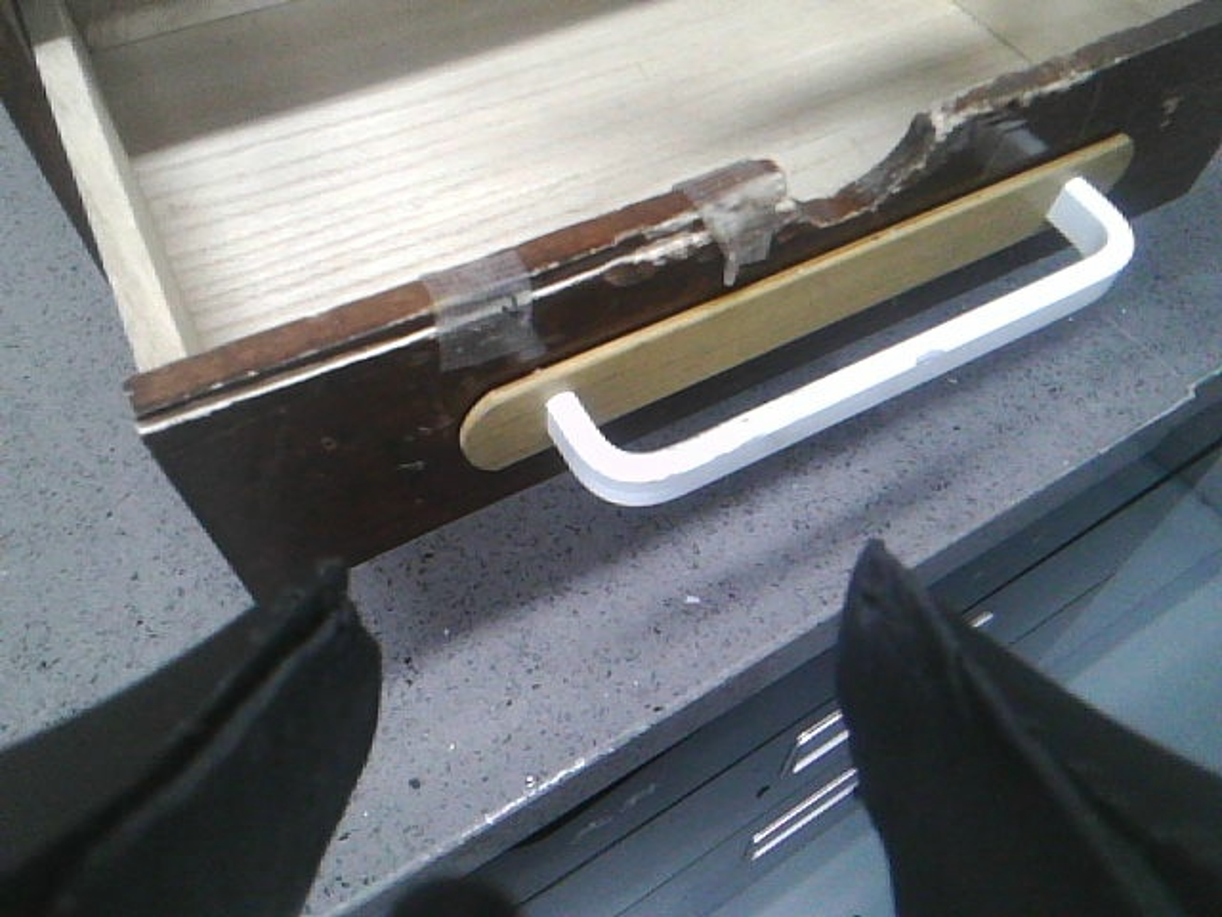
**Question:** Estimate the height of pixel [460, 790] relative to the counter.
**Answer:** Pixel [460, 790] is 0.0 inches above the counter.

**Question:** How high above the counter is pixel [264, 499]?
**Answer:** Pixel [264, 499] is 6.2 inches above the counter.

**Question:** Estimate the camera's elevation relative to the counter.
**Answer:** The lens's height over the counter is 12.6 inches.

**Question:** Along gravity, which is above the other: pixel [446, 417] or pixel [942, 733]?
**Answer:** Of pixel [446, 417] and pixel [942, 733], pixel [942, 733] is higher.

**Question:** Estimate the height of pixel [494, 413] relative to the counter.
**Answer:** Pixel [494, 413] is 6.2 inches above the counter.

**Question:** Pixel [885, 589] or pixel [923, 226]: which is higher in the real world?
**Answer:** Of pixel [885, 589] and pixel [923, 226], pixel [885, 589] is higher.

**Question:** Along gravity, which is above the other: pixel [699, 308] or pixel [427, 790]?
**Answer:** The one that's higher is pixel [699, 308].

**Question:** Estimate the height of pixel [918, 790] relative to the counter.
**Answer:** Relative to the counter, the height of pixel [918, 790] is 8.6 inches.

